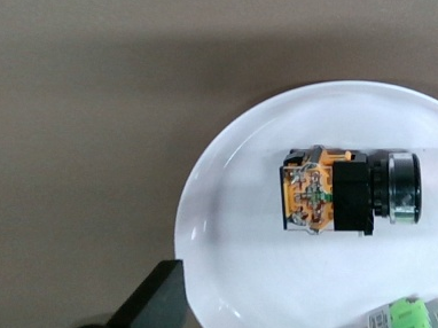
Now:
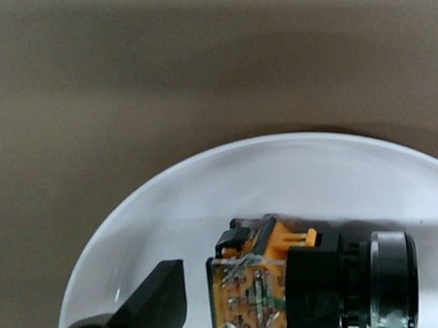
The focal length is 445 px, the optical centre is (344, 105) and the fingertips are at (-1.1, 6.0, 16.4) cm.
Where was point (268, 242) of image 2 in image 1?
[319, 158]
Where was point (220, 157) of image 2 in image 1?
[281, 103]
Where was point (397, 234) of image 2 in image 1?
[407, 155]
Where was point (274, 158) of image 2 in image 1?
[320, 104]
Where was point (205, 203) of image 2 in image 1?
[272, 137]
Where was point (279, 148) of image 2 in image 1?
[322, 97]
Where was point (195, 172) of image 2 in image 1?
[263, 115]
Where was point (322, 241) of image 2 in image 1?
[355, 157]
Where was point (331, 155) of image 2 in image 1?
[360, 100]
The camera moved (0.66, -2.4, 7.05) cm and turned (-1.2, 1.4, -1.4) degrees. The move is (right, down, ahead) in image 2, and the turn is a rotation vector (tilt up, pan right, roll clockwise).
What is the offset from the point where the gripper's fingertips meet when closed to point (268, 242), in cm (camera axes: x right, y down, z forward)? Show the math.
In image 1: (319, 158)
Lens distortion: small
Corrected for the turn = (319, 158) rotated by (1.2, -1.4, 1.4) degrees = (307, 148)
Disparity in y = 148 - 242 = -94 px
Pixels from centre = 148 - 105 = 43 px
Depth = (focal length × move down - pixels from centre × move ahead) / disparity = (445 × (-2.4) - 43 × 7.05) / (-94) = (-1068 - 303.15) / (-94) = -1371.15 / (-94) = 14.6 cm
Right of the camera = (x - centre x) × depth / focal length = (268 - 344) × 14.6 / 445 = -2.5 cm
Down from the camera = (y - centre y) × depth / focal length = (242 - 105) × 14.6 / 445 = 4.5 cm
From the fingertips = (right, down, depth) - fingertips = (-2.5, 4.5, 14.6) - (-1.1, 6.0, 16.4) = (-1.4, -1.5, -1.8) cm
Between the fingers? maybe
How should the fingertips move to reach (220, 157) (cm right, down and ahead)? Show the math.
In image 1: (281, 103)
Lens distortion: small
Corrected for the turn = (281, 103) rotated by (1.2, -1.4, 1.4) degrees = (270, 92)
Disparity in y = 92 - 157 = -65 px
Pixels from centre = 92 - 105 = -13 px
Depth = (focal length × move down - pixels from centre × move ahead) / disparity = (445 × (-2.4) - (-13) × 7.05) / (-65) = (-1068 - (-91.65)) / (-65) = -976.35 / (-65) = 15.0 cm
Right of the camera = (x - centre x) × depth / focal length = (220 - 344) × 15.0 / 445 = -4.2 cm
Down from the camera = (y - centre y) × depth / focal length = (157 - 105) × 15.0 / 445 = 1.8 cm
From the fingertips = (right, down, depth) - fingertips = (-4.2, 1.8, 15.0) - (-1.1, 6.0, 16.4) = (-3.1, -4.2, -1.4) cm
Between the fingers? no
